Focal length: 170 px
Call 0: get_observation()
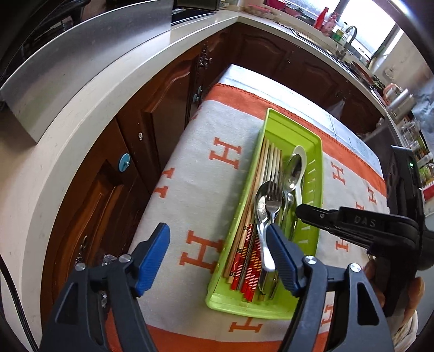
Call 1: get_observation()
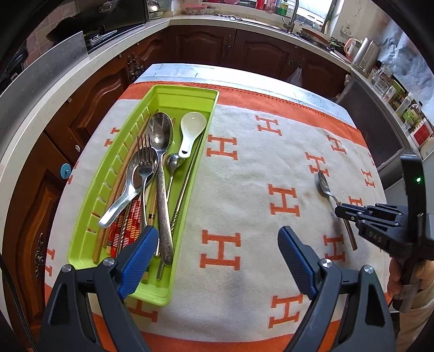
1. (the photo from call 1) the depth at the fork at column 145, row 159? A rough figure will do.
20 centimeters
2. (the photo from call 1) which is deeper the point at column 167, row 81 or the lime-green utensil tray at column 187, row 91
The point at column 167, row 81
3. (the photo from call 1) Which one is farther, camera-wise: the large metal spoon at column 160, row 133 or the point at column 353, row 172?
The point at column 353, row 172
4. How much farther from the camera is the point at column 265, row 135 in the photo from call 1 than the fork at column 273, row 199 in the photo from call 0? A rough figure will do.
5 centimeters
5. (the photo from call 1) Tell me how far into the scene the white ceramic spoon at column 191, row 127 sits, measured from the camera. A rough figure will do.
25 centimeters
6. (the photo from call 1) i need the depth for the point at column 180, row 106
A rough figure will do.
28 centimeters
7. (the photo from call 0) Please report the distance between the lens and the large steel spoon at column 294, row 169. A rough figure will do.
23 centimeters
